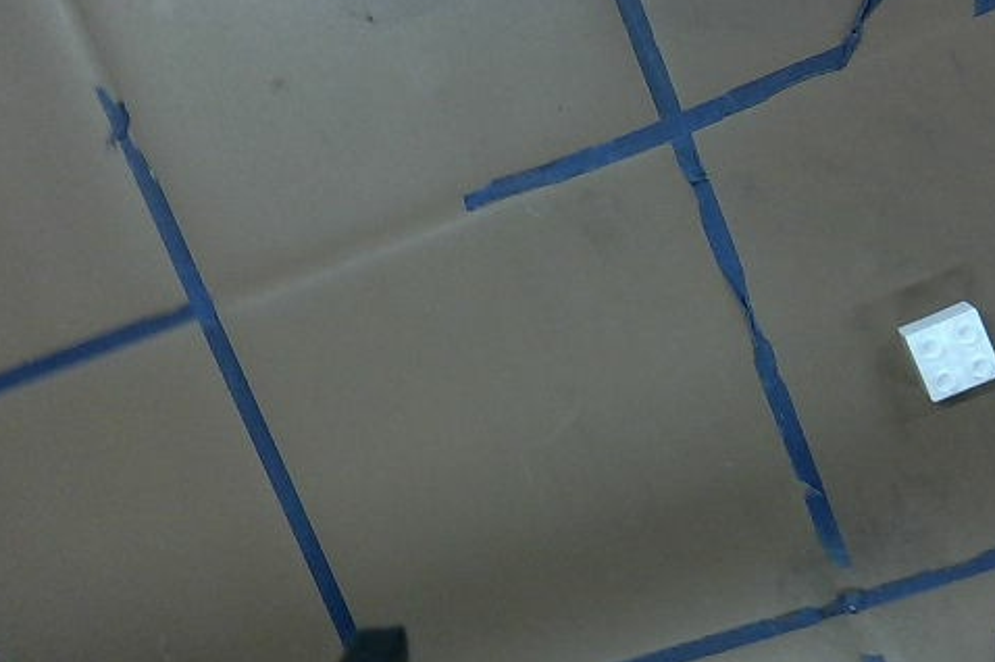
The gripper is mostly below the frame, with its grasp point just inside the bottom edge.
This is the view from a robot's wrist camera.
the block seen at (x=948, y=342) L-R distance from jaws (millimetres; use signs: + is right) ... +124
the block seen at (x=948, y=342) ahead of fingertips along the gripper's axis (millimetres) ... 254
